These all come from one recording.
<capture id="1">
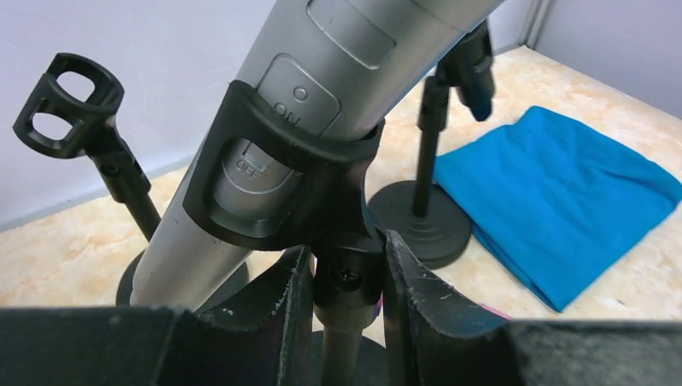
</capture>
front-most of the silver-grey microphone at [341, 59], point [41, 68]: The silver-grey microphone at [341, 59]
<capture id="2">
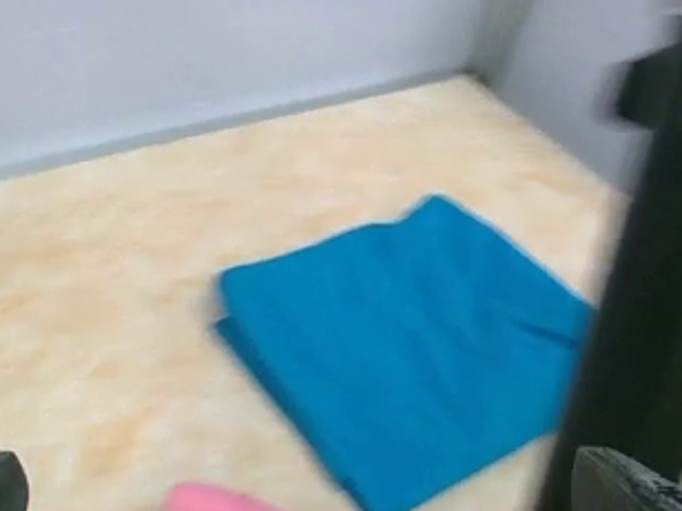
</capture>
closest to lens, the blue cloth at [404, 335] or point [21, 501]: Point [21, 501]
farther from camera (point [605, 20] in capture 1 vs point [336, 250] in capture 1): Point [605, 20] in capture 1
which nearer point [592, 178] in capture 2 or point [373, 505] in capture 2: Point [373, 505] in capture 2
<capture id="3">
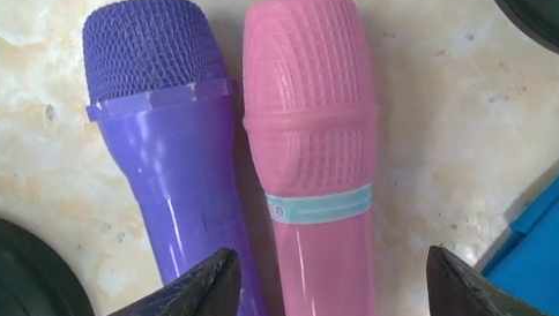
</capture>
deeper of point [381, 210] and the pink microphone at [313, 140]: Point [381, 210]
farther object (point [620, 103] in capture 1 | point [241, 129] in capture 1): Point [620, 103] in capture 1
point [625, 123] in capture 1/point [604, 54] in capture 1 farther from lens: Point [604, 54] in capture 1
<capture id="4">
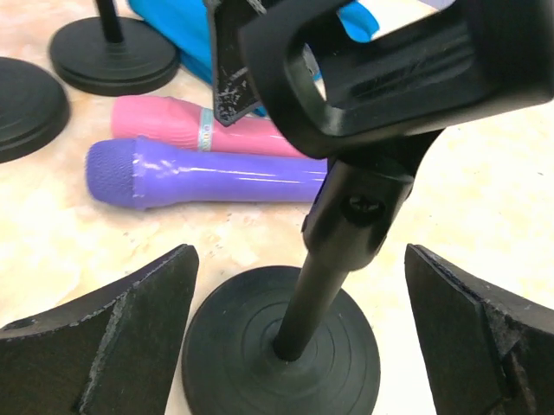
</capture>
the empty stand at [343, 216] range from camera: 9.6 cm
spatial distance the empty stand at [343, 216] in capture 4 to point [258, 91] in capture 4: 4.2 cm
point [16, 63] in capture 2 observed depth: 69.2 cm
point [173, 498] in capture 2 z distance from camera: 47.3 cm
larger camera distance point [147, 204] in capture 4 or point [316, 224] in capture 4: Point [147, 204] in capture 4
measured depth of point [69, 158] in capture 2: 75.0 cm
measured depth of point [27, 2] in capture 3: 21.5 cm
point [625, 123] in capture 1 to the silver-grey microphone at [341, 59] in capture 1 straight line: 63.9 cm
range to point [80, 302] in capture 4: 9.3 cm
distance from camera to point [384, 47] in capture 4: 7.6 cm
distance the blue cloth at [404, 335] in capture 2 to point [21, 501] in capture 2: 50.2 cm
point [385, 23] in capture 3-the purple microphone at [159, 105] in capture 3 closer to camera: The purple microphone at [159, 105] in capture 3
